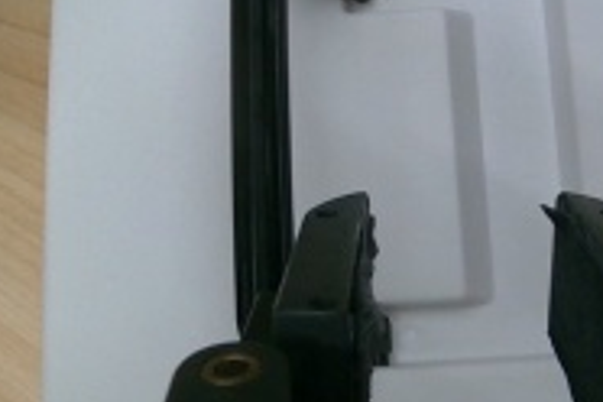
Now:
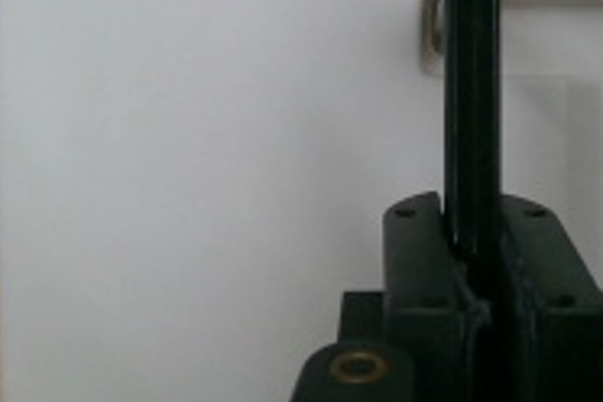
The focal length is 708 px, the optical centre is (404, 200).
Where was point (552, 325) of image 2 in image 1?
on the gripper
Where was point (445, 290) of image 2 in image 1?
on the gripper
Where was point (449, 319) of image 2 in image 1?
on the gripper
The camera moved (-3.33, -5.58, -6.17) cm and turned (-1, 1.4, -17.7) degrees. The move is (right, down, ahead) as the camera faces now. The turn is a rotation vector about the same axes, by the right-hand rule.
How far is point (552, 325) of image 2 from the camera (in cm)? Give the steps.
In image 1: it moves with the camera, so can't triangulate
Depth by eye ≈ 7.4 cm
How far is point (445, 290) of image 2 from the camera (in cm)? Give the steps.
In image 1: it moves with the camera, so can't triangulate
Depth by eye ≈ 8.1 cm
